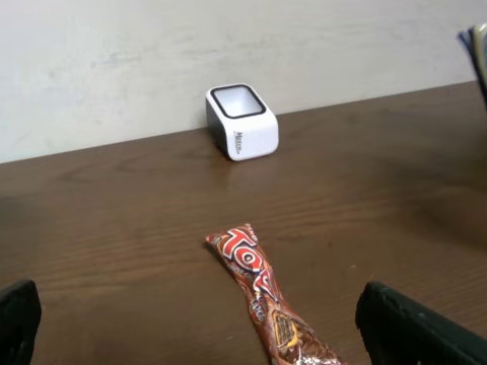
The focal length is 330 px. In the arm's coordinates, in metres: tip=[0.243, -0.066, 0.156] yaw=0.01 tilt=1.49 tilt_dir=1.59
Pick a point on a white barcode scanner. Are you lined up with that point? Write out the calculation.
White barcode scanner: pixel (241, 121)
Where the gripper would land if lowered vertically: below the picture
Gap right in the picture ~ 0.060 m
Gap up in the picture ~ 0.410 m
Picture right, in the arm's axes = (cos(yaw), sin(yaw)) = (cos(0.01), sin(0.01)) = (1.000, 0.010)
Picture up, in the arm's axes = (-sin(yaw), cos(yaw)) = (-0.010, 1.000)
Move = gap right * picture right + gap up * picture up = 0.060 * (1.000, 0.010) + 0.410 * (-0.010, 1.000) = (0.056, 0.411) m
Goal = tip + move = (0.243, -0.066) + (0.056, 0.411) = (0.299, 0.345) m
Length of the move = sqrt(0.056**2 + 0.411**2) = 0.415 m
Lined up (within 0.02 m)? 0.415 >= 0.02, so no
